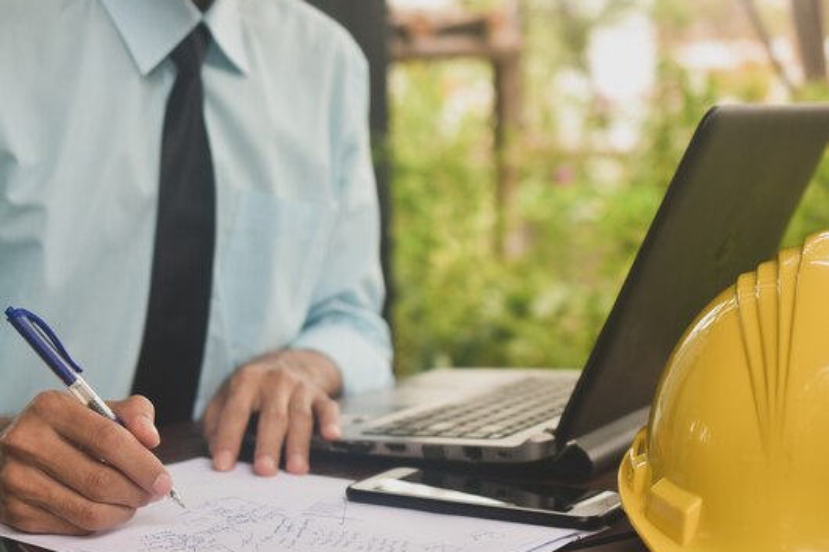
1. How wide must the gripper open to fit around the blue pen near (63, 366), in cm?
1 cm
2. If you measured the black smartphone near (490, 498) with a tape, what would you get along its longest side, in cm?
15 cm
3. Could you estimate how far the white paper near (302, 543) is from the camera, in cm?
91 cm
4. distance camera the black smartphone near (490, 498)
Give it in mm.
963 mm
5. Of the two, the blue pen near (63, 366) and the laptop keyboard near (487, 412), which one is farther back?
the laptop keyboard
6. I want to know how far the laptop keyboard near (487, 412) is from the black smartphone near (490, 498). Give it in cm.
18 cm
